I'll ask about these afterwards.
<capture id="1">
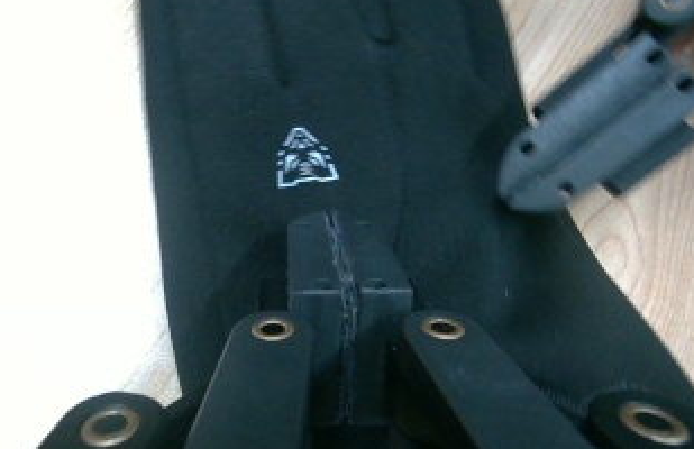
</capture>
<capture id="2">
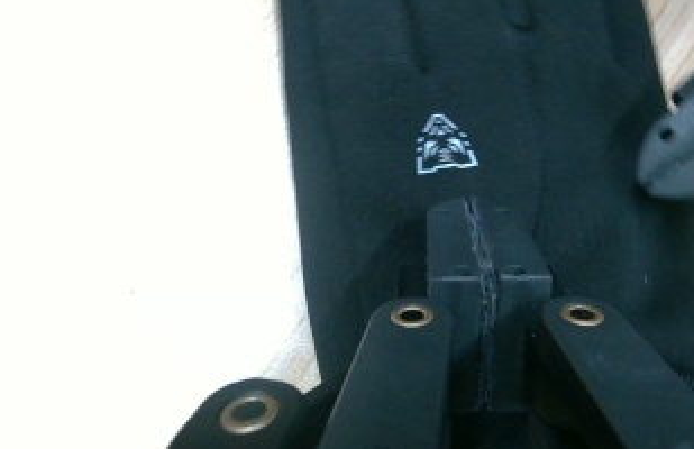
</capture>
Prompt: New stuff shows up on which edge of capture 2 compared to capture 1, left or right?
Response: left

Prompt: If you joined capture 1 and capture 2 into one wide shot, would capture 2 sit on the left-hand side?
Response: yes

